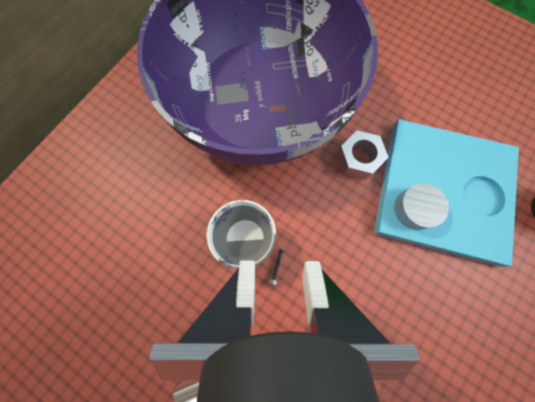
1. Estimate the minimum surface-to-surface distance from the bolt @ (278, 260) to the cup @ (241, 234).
0.4 inches
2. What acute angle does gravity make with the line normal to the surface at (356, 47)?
78 deg
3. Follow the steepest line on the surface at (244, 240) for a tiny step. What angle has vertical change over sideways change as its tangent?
0 deg
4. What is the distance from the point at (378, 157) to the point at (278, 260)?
4.4 inches
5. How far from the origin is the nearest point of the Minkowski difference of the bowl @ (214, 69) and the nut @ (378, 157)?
0.6 inches
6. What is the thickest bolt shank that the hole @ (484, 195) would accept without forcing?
1.3 inches
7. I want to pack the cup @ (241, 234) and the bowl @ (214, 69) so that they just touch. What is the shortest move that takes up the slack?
1.0 inches
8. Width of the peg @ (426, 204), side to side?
1.3 inches
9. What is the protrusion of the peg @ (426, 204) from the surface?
0.6 inches
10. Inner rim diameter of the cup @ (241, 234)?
1.7 inches
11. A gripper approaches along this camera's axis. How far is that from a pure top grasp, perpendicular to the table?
14 deg
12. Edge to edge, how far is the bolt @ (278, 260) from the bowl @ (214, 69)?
2.5 inches
